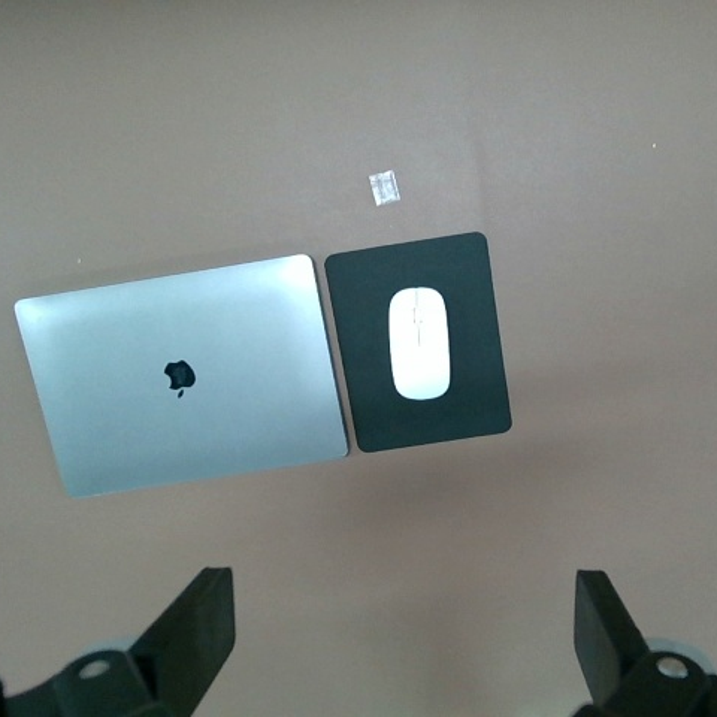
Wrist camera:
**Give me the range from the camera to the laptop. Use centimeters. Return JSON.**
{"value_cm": 58.8}

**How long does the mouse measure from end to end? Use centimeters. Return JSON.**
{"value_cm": 11.1}

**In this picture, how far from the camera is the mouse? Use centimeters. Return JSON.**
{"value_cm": 57.5}

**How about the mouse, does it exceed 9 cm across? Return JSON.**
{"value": false}

